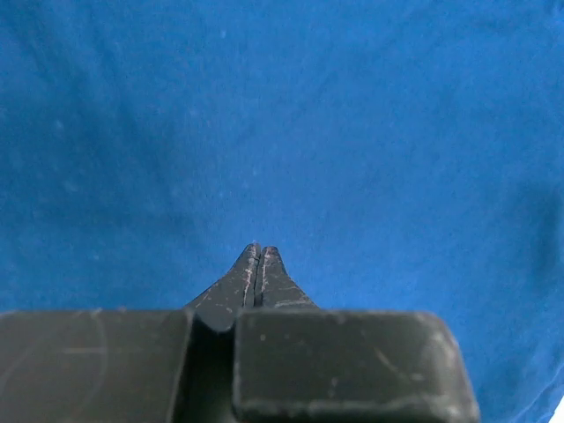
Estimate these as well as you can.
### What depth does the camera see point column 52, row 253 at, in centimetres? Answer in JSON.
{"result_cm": 20}

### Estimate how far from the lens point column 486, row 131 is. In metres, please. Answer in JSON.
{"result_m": 0.28}

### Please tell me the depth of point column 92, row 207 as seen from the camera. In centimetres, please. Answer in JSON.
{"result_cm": 21}

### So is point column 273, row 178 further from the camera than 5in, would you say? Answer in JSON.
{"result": true}

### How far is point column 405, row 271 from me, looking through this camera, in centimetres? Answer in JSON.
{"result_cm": 29}

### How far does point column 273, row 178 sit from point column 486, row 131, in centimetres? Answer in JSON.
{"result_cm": 19}

